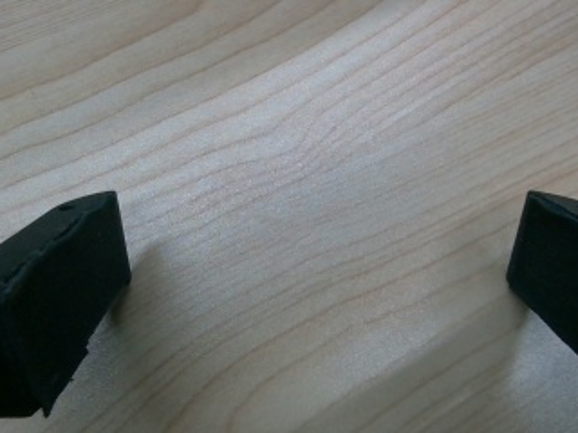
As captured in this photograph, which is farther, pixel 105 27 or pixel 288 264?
pixel 105 27

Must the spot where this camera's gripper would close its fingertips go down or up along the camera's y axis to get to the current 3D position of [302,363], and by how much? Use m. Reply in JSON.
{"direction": "down", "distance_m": 0.031}

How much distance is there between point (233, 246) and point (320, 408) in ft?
0.138

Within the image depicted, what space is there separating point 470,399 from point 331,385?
0.031 meters

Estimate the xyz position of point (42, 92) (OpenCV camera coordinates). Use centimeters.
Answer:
(-7.3, -3.7, 11.6)

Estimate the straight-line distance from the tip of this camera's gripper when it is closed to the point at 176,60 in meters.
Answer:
0.068

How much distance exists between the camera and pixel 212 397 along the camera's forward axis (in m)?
0.085

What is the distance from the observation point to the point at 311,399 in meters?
0.085

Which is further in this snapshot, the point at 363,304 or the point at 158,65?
the point at 158,65

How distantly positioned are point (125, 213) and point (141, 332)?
0.031m

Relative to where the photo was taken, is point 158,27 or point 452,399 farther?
point 158,27

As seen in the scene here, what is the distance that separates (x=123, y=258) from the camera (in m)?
0.086

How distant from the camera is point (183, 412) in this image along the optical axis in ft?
0.275

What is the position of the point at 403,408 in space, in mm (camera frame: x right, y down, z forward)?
(25, 42, 84)

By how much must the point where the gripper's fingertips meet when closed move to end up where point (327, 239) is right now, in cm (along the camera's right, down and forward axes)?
(-0.1, 0.4, -1.3)

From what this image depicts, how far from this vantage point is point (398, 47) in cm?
12.4

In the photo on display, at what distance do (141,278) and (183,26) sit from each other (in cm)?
8.3

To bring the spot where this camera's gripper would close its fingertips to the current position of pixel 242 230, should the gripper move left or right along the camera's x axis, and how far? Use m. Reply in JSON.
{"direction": "left", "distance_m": 0.022}

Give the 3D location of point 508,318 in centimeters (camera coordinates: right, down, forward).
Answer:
(5.2, 2.4, 9.2)

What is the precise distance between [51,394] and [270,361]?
0.141 ft

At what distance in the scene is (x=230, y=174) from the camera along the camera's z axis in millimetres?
106

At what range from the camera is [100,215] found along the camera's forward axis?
2.94 inches

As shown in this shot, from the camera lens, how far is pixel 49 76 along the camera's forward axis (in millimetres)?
118

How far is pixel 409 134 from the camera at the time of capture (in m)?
0.111

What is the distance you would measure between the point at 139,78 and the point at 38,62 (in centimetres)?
3.3
